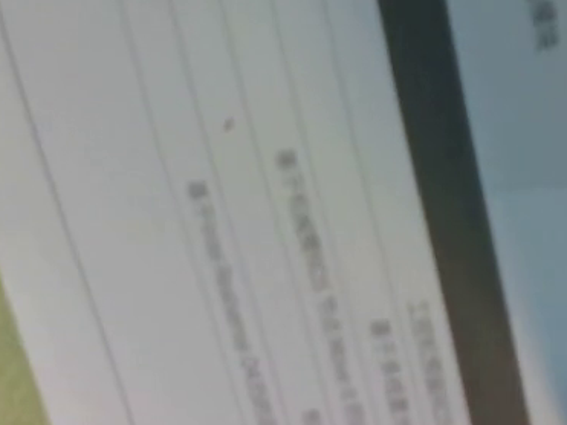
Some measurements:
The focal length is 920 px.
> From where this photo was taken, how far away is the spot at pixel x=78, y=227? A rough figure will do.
14 centimeters
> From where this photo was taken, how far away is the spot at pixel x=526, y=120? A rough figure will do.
13 centimeters
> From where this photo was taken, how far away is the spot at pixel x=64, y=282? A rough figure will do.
14 centimeters
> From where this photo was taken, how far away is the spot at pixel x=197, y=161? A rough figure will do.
14 centimeters
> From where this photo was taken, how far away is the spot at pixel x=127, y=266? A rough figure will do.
14 centimeters
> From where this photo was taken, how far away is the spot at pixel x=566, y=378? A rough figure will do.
14 centimeters
